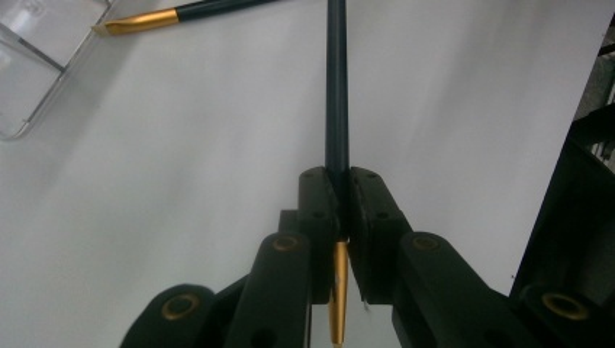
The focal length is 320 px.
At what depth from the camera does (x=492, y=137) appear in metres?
0.21

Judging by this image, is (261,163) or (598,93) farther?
(598,93)

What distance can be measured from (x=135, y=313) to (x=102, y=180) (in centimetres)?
6.9

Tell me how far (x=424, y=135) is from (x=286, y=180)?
9.3 cm

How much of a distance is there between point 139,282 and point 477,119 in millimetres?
224

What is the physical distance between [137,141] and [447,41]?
7.87 inches

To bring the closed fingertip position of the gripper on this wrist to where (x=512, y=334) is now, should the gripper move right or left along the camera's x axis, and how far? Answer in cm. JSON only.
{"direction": "right", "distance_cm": 2.1}

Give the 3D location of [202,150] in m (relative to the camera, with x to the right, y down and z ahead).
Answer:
(-0.056, -0.012, 0.169)

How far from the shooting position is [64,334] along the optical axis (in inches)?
5.88

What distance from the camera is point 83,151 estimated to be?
15.7 cm

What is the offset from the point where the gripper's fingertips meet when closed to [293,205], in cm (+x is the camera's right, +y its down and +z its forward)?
(-1.8, 1.1, 6.5)

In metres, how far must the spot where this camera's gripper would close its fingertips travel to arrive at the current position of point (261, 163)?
0.07

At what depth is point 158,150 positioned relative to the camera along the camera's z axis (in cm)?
16.4

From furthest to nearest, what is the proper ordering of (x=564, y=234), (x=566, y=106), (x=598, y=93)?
(x=598, y=93) → (x=564, y=234) → (x=566, y=106)

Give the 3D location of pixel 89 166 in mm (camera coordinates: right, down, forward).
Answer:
(-109, -4, 157)

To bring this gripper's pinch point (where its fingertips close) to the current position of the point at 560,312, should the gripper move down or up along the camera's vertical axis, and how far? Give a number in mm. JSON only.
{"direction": "down", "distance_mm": 17}

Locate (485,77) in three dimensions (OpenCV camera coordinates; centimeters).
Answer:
(12.1, -6.5, 21.1)

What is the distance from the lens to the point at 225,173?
17.1 centimetres

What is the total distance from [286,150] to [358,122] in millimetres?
48

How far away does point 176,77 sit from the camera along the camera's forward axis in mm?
168

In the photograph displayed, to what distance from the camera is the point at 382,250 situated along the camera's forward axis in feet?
0.23

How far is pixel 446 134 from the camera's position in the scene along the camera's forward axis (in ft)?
0.66

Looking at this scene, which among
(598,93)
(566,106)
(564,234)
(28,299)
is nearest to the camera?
(28,299)

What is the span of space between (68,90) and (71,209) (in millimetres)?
60

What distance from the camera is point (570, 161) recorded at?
1.210ft

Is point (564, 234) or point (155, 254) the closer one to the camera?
point (155, 254)
